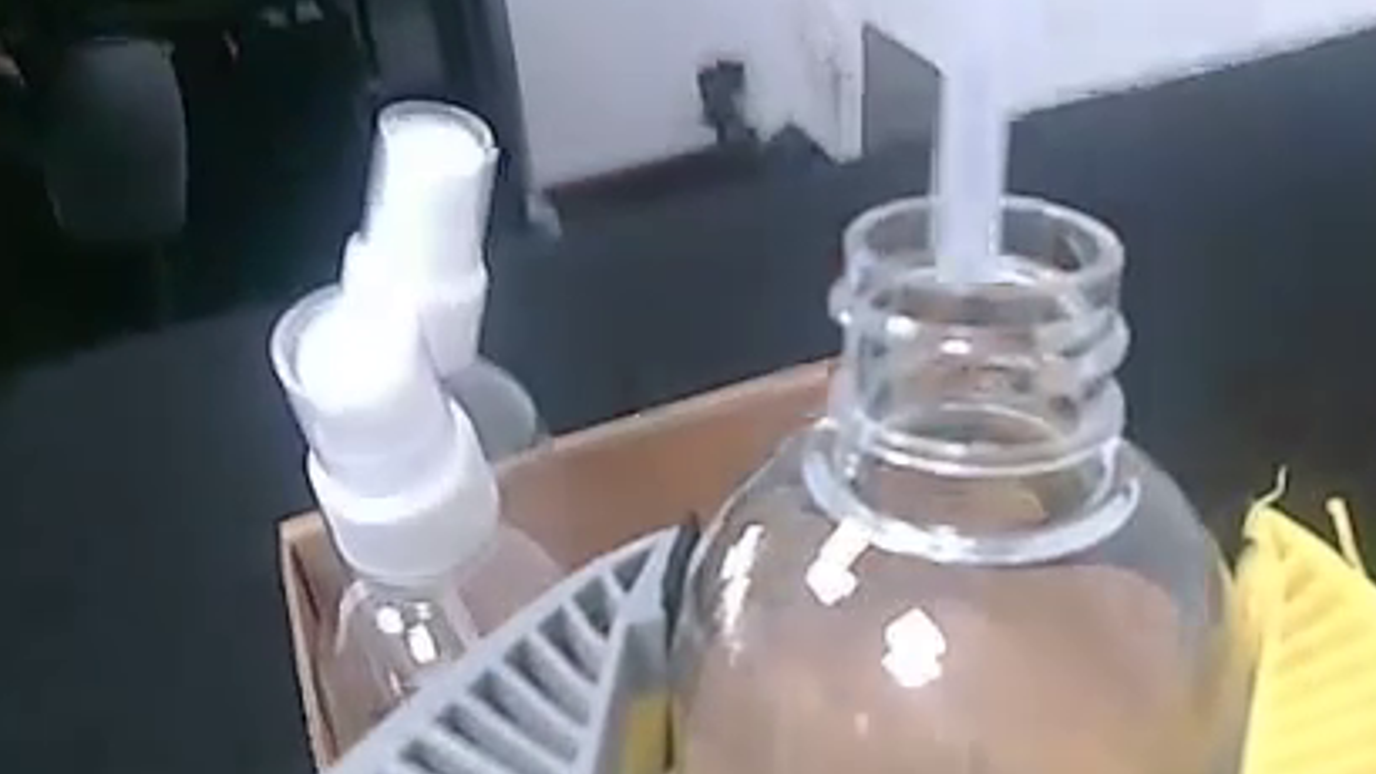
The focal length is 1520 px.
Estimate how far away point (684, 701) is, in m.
0.115
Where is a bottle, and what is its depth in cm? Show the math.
Pixel: (960, 664)
Edges: (674, 657), (1246, 657)
Size in the image = 1246 − 674 = 572 px
Real size ≈ 4.3 cm
Distance = focal length × real size / size in the image = 1520 × 4.3 / 572 = 11.4 cm
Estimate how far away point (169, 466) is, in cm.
43.0
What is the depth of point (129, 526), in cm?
40.8
